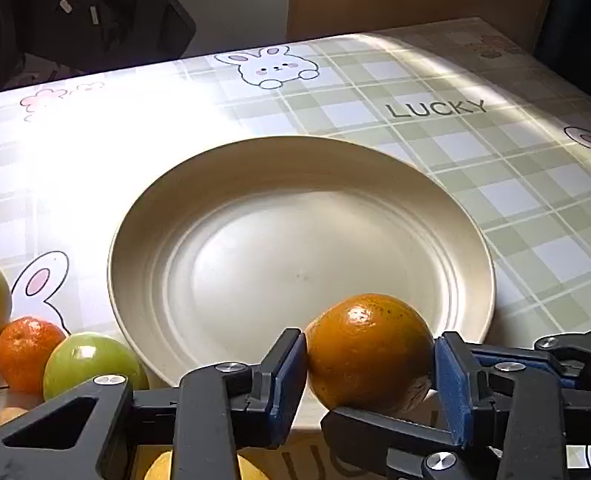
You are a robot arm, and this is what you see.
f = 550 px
Query: How far does the camera sit from the point at (82, 366)?
Result: 20.0 centimetres.
Query: Now find how far the point at (497, 396) is from the point at (584, 112).
Result: 43.3 centimetres.
Query: The point at (48, 229) is how far from the camera?
Result: 30.6 centimetres.
Query: What distance is there between the point at (543, 92) and the point at (203, 217)?
Result: 34.2 centimetres.
